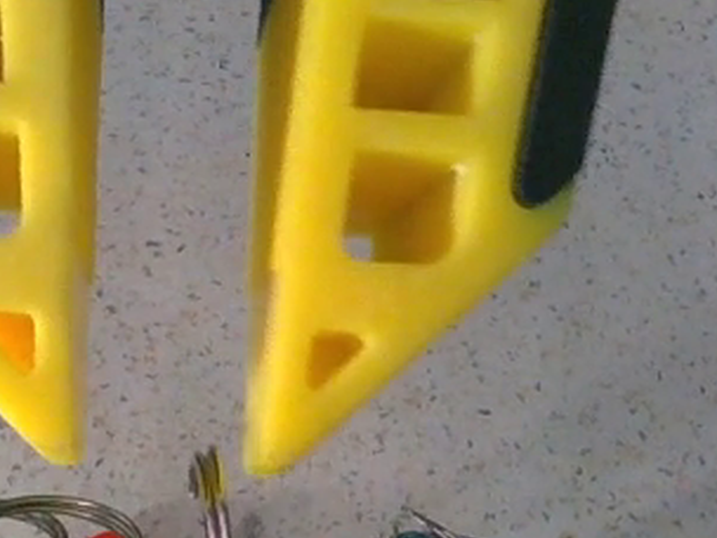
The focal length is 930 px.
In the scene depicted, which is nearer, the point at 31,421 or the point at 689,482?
the point at 31,421

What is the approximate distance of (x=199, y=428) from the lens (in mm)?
299

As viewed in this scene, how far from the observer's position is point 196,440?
0.297m

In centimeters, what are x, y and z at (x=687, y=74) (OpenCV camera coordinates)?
(13.3, -7.9, 40.7)

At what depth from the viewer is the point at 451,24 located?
0.265 feet

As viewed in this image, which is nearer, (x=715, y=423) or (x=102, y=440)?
(x=102, y=440)

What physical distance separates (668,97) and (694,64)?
0.023 metres

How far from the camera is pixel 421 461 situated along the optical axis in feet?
1.008

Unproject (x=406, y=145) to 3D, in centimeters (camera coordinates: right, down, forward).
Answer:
(0.4, -1.1, 8.2)

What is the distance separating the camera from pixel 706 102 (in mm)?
401

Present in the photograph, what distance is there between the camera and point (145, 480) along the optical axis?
0.288m

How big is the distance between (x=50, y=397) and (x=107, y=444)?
221mm

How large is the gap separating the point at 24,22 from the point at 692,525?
294 millimetres

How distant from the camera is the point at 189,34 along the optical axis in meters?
0.375

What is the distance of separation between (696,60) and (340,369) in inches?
14.43

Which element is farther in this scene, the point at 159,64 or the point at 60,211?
the point at 159,64

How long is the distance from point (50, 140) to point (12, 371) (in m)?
0.021

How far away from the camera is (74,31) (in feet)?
0.255

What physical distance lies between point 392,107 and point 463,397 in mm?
238

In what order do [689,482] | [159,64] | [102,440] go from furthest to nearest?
1. [159,64]
2. [689,482]
3. [102,440]

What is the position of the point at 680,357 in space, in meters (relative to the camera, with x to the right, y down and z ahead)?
(0.111, 0.032, 0.342)

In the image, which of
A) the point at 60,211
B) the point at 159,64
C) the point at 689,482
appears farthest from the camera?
the point at 159,64

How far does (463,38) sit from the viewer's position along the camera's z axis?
82mm
